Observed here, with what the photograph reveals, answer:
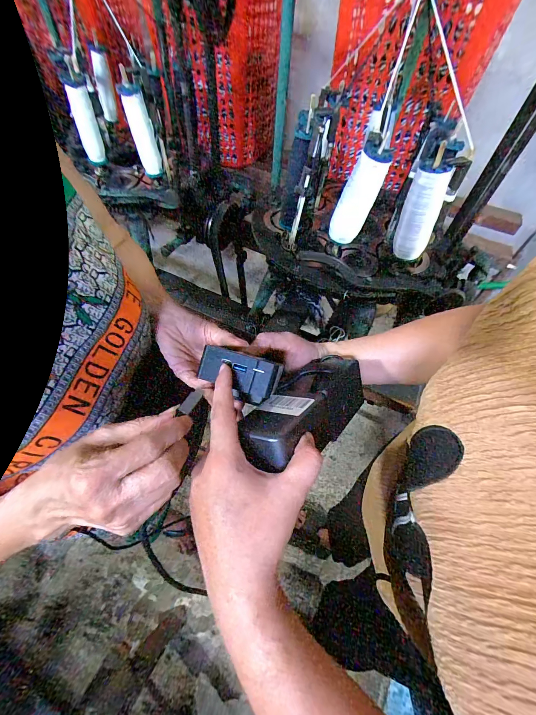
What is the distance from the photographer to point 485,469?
0.645ft

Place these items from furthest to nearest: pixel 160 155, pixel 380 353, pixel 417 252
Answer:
pixel 160 155 > pixel 417 252 > pixel 380 353

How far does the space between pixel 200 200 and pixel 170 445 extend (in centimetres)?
67.0

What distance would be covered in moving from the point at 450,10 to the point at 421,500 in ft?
2.742

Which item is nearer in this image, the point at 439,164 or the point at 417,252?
the point at 439,164

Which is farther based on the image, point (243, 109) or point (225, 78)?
point (243, 109)

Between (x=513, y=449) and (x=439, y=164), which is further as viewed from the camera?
(x=439, y=164)

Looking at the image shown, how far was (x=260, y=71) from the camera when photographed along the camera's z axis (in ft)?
2.626

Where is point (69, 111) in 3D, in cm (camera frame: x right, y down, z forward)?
(-37.3, -46.3, 55.7)

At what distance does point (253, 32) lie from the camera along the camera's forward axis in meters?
0.699

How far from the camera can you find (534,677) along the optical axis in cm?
13.6

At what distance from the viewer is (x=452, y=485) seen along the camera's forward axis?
210 mm

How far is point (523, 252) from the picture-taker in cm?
121.0

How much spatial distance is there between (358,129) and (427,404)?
2.608 ft

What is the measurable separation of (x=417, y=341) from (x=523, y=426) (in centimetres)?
19.5

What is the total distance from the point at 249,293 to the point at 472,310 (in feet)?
4.640

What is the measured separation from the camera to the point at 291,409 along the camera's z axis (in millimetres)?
255

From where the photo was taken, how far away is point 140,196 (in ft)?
2.094

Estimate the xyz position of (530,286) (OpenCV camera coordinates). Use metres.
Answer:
(0.178, -0.048, 0.200)

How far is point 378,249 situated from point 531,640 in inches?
24.41

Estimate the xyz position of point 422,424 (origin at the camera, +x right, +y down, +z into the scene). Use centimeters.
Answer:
(13.2, 5.7, 25.2)

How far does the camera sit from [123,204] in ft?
2.185

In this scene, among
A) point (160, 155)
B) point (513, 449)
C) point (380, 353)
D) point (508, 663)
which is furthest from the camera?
point (160, 155)
